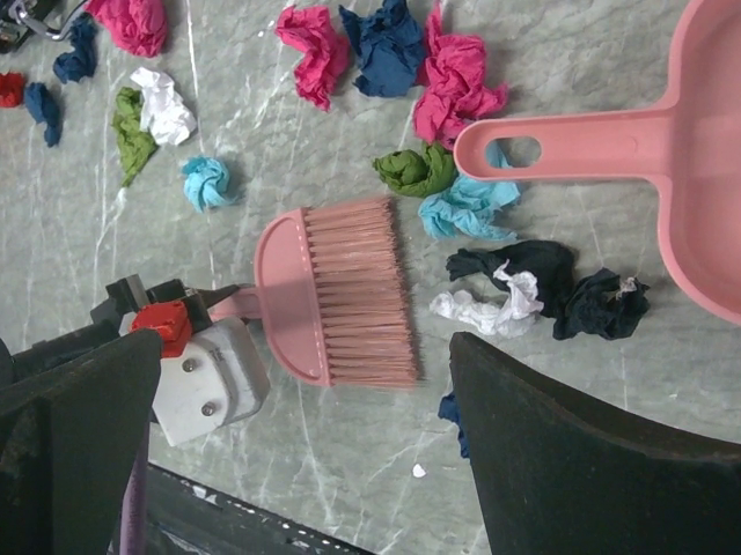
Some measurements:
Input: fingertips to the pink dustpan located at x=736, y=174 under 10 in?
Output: yes
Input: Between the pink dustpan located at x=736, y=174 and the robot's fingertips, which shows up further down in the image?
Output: The robot's fingertips are further down in the image.
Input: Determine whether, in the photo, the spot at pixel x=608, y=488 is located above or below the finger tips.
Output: The spot at pixel x=608, y=488 appears below the finger tips in the photo.
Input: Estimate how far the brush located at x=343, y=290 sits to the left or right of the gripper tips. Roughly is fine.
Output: About 2 cm to the right.
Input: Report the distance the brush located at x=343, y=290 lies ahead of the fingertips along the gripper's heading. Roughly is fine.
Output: 12 cm or so.
